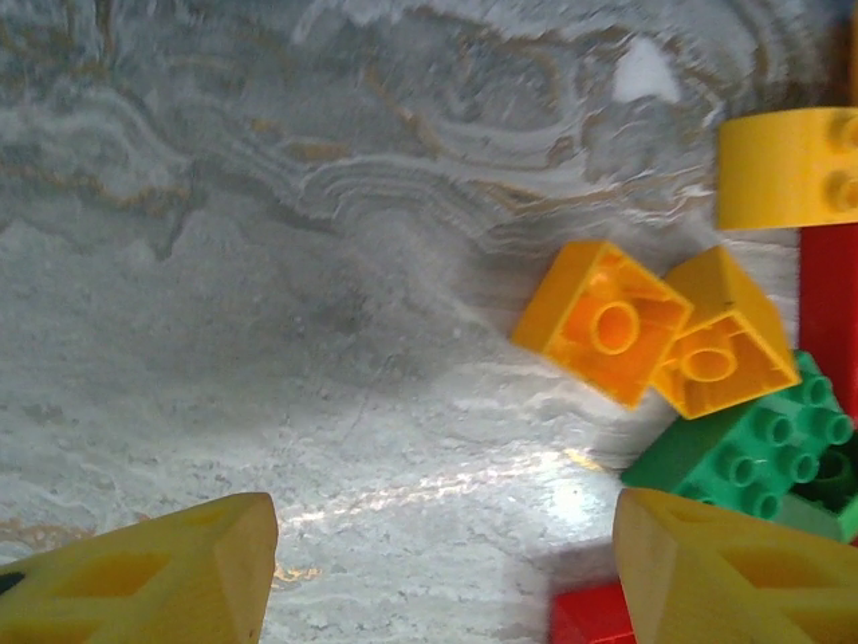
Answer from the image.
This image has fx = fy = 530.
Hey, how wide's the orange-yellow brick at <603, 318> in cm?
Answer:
3.5 cm
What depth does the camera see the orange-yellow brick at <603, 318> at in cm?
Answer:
13.3 cm
